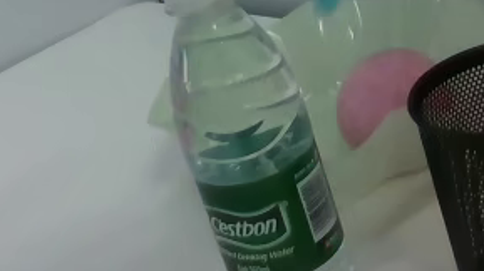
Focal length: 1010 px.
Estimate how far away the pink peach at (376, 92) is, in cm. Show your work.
Physical span ≈ 6.2 cm
Endpoints: (340, 129), (417, 52)
Apparent span = sqrt((417 - 340)^2 + (129 - 52)^2) = 109 px
Depth = focal length * physical span / apparent span = 1010 * 6.2 / 109 = 57.4 cm
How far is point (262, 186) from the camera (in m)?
0.447
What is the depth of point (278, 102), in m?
0.445
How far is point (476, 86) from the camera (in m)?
0.446
